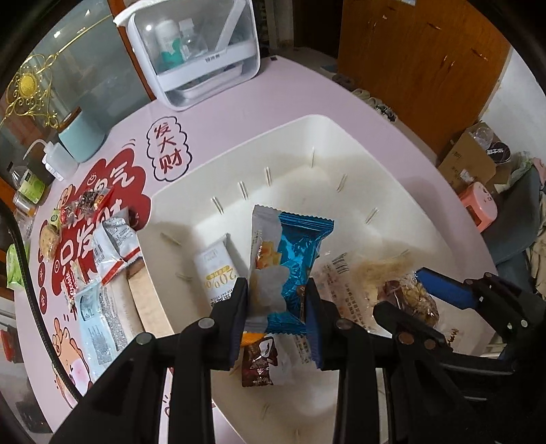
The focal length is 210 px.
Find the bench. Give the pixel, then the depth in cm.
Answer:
(306, 98), 37.2 cm

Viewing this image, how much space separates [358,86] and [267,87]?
1.70 metres

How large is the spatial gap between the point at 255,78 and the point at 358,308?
0.53 metres

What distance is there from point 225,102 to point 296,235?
40.3 centimetres

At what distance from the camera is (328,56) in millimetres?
1927

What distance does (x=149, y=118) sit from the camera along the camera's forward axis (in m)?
0.40

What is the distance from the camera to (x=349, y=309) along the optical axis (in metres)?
0.17

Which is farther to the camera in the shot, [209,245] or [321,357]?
[209,245]

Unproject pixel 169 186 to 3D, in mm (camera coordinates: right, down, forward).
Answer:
(-105, -46, 193)

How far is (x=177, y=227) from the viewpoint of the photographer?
0.24m

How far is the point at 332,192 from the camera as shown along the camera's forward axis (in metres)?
0.27

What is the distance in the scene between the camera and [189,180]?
0.20m

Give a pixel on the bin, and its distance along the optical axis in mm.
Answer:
[341,163], 242 mm

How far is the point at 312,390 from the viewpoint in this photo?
183mm

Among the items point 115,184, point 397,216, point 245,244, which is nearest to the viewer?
point 397,216

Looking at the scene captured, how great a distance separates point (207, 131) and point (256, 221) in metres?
0.30

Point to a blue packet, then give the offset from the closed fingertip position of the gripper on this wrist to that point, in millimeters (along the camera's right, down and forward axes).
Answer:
[289,260], offset (10, -19, -16)

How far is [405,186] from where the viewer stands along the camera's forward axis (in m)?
0.28

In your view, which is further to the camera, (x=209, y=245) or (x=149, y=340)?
(x=209, y=245)

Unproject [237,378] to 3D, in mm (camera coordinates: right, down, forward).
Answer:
(-34, 149, 173)
